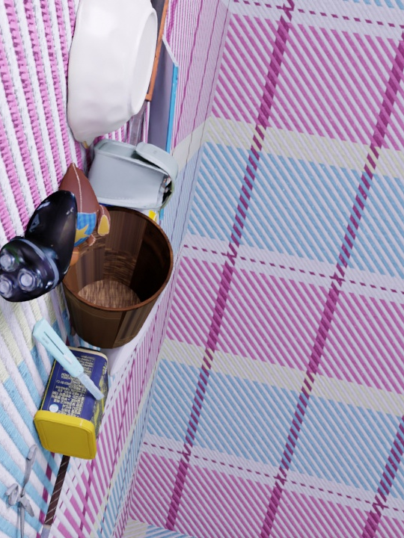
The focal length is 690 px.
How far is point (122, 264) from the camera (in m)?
0.777
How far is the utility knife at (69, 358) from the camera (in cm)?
80.2
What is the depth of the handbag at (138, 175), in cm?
83.1
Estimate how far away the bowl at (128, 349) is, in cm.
99.4
